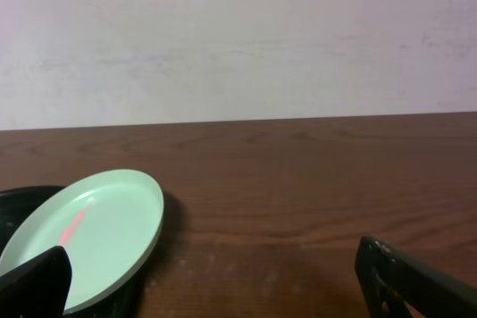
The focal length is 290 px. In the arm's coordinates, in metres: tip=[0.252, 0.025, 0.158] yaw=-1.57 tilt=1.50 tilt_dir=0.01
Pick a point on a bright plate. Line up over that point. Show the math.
Bright plate: at (98, 219)
Going straight down, the gripper lands: below the picture
Error right in the picture: about -0.146 m
Error up in the picture: about 0.208 m
Picture right, in the arm's axes = (cos(yaw), sin(yaw)) = (cos(-1.57), sin(-1.57)) = (0.001, -1.000)
Picture up, in the arm's axes = (-sin(yaw), cos(yaw)) = (1.000, 0.001)
Move = error right * picture right + error up * picture up = -0.146 * (0.001, -1.000) + 0.208 * (1.000, 0.001) = (0.208, 0.146) m
Target = tip + move = (0.252, 0.025) + (0.208, 0.146) = (0.460, 0.171) m
Length of the move = sqrt(0.208^2 + 0.146^2) = 0.254 m
Lined up before moving (within 0.02 m)? 0.254 >= 0.02, so no
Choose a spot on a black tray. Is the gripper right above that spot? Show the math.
Black tray: at (4, 208)
Going straight down, the gripper lands: below the picture
Error right in the picture: about -0.304 m
Error up in the picture: about 0.256 m
Picture right, in the arm's axes = (cos(yaw), sin(yaw)) = (cos(-1.57), sin(-1.57)) = (0.001, -1.000)
Picture up, in the arm's axes = (-sin(yaw), cos(yaw)) = (1.000, 0.001)
Move = error right * picture right + error up * picture up = -0.304 * (0.001, -1.000) + 0.256 * (1.000, 0.001) = (0.256, 0.304) m
Target = tip + move = (0.252, 0.025) + (0.256, 0.304) = (0.508, 0.329) m
Length of the move = sqrt(0.256^2 + 0.304^2) = 0.397 m
Lined up (within 0.02 m)? 0.397 >= 0.02, so no
